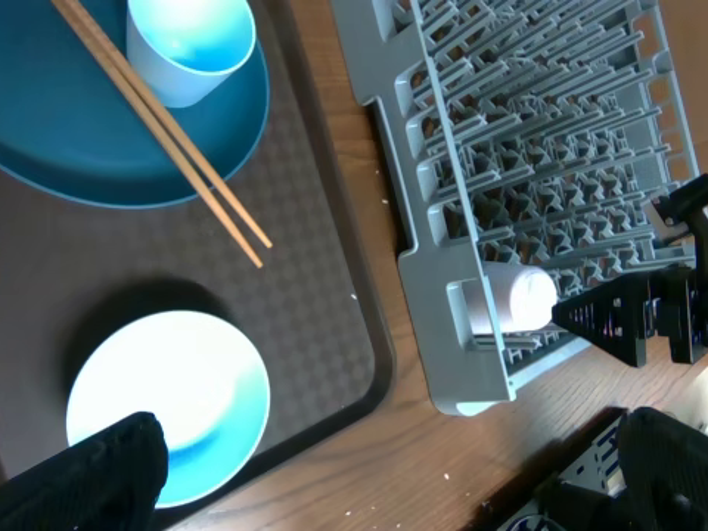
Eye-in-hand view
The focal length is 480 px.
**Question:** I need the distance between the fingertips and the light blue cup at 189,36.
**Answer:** Roughly 350 mm.

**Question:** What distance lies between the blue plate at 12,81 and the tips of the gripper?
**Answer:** About 355 mm straight-line.

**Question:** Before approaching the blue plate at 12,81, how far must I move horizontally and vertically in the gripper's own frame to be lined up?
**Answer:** Shift 242 mm to the left and 44 mm up.

